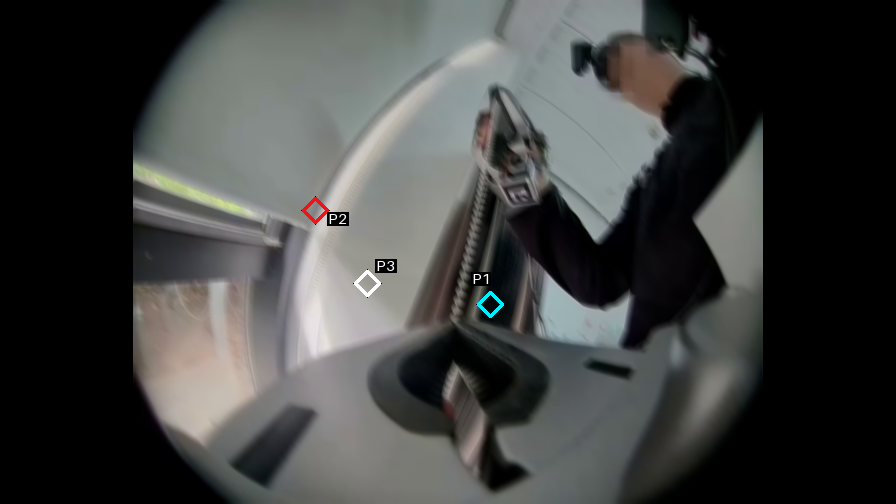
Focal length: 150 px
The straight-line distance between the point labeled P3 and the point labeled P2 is 18 cm.
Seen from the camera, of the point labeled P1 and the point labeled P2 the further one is the point labeled P1.
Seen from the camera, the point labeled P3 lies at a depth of 24 cm.
